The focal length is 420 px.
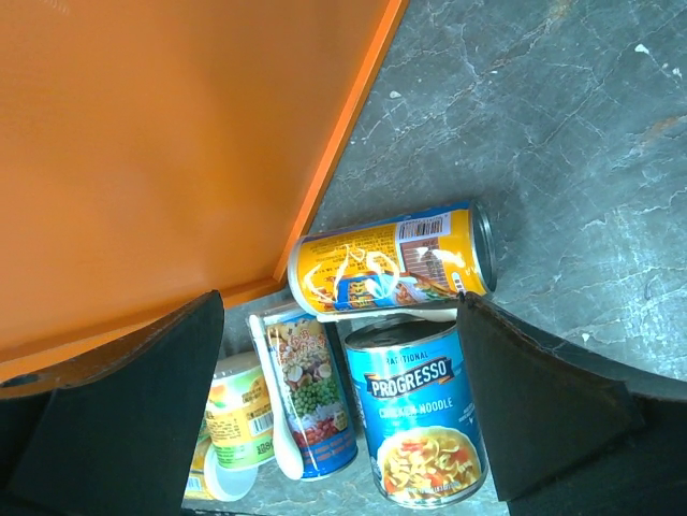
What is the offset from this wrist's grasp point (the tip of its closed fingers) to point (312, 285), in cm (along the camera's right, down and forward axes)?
(-2.1, 0.3, 16.4)

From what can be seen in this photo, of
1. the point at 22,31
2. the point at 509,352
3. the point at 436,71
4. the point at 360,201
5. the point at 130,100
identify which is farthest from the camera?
the point at 360,201

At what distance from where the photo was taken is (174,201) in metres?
0.241

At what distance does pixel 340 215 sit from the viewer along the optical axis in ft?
1.198

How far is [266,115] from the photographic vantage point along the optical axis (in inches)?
10.55

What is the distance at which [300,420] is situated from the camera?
33.5 cm

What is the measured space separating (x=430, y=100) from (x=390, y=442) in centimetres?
24.7

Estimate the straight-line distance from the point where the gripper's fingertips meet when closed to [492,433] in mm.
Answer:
63

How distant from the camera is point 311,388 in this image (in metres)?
0.343

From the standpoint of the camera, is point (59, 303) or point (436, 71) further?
point (436, 71)

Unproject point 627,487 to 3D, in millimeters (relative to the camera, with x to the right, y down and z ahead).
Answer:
(44, 35, 64)

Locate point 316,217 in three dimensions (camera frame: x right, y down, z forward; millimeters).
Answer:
(-24, -37, 377)

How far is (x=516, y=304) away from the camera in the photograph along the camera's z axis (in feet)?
1.005

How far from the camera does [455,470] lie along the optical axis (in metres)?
0.269

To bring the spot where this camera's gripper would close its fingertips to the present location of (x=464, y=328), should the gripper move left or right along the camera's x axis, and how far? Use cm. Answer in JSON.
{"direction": "right", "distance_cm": 4.3}

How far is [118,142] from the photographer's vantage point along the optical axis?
0.196 m

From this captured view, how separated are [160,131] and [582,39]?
26.3cm

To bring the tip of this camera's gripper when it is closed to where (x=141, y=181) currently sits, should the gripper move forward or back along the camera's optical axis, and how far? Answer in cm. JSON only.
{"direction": "forward", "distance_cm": 6.6}

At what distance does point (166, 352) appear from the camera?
103mm

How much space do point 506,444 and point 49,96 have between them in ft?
0.656

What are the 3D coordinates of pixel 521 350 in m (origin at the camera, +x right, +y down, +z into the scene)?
(0.041, 0.021, 0.095)

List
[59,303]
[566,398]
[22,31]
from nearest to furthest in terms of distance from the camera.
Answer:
[566,398] → [22,31] → [59,303]

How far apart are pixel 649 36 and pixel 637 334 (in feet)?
0.609

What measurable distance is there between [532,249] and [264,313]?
0.208 m

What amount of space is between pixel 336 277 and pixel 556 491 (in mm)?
231

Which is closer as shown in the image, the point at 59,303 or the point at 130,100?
the point at 130,100

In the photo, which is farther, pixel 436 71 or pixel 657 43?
pixel 436 71
